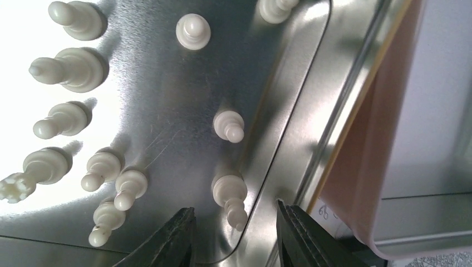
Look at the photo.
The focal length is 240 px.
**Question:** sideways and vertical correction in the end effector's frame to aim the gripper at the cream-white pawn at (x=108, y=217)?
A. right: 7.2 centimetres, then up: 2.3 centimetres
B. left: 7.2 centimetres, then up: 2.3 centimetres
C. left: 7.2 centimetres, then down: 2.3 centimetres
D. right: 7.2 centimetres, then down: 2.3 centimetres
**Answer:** C. left: 7.2 centimetres, then down: 2.3 centimetres

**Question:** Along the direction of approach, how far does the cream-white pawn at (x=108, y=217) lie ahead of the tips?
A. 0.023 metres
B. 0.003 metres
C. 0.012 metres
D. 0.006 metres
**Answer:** A. 0.023 metres

